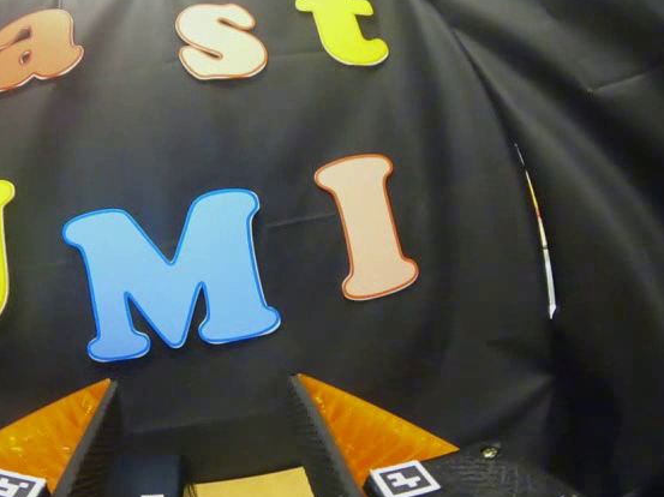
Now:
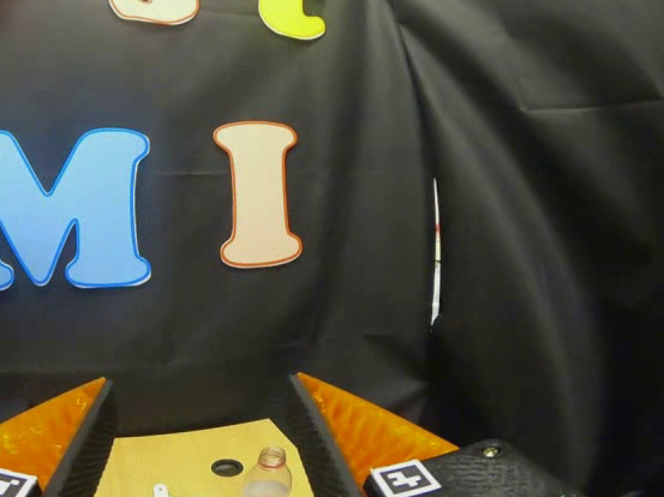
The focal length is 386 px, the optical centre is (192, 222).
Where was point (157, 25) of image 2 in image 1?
[235, 80]
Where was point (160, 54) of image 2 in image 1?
[245, 108]
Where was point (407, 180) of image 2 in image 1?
[503, 184]
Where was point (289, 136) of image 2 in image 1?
[385, 164]
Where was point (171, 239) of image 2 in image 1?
[293, 284]
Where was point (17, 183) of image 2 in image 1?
[140, 256]
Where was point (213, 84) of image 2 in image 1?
[302, 128]
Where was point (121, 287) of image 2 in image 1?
[254, 337]
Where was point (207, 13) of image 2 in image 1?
[276, 58]
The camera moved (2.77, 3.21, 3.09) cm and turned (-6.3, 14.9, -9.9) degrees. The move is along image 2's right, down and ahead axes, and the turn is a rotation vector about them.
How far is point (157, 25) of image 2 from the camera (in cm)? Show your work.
Match in image 1: (235, 80)
Lens distortion: too large to triangulate
Depth: about 60.7 cm
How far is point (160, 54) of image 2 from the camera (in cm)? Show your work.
Match in image 1: (245, 108)
Lens distortion: too large to triangulate
Depth: about 61.0 cm
